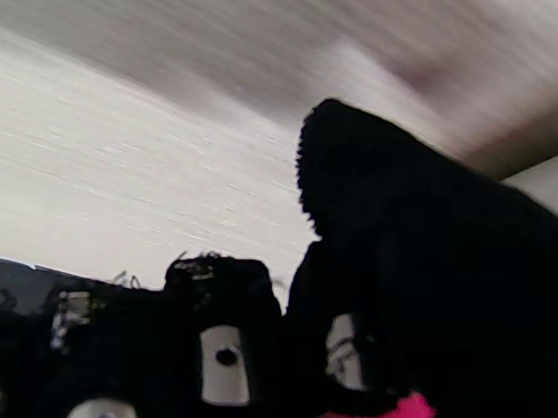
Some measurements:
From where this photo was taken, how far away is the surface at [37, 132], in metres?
0.134 metres
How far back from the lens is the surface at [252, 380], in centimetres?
7.8 centimetres
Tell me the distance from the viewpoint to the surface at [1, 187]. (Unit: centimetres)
17.9 centimetres
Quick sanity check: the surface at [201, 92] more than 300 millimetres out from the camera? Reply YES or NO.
NO
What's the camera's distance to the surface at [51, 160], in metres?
0.152 metres
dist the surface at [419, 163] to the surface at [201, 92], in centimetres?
5.8 centimetres
